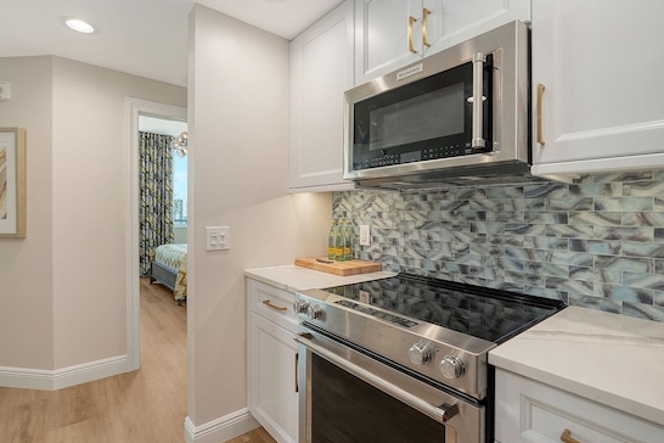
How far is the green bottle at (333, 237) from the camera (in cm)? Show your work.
Edges: (334, 219), (330, 259)
Actual size ≈ 25.1 cm
Size in pixels = √((334 - 330)² + (259 - 219)²) = 40 px
Focal length ≈ 350 px
Distance from the camera = focal length × actual size / size in pixels = 350 × 25.1 / 40 = 219.6 cm
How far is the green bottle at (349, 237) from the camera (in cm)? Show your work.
Edges: (348, 220), (348, 260)
Actual size ≈ 24.5 cm
Size in pixels = 260 - 220 = 40 px
Distance from the camera = focal length × actual size / size in pixels = 350 × 24.5 / 40 = 214.4 cm
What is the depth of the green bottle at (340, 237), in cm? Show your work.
Edges: (340, 220), (339, 260)
Actual size ≈ 24.7 cm
Size in pixels = √((340 - 339)² + (260 - 220)²) = 40 px
Distance from the camera = focal length × actual size / size in pixels = 350 × 24.7 / 40 = 216.1 cm
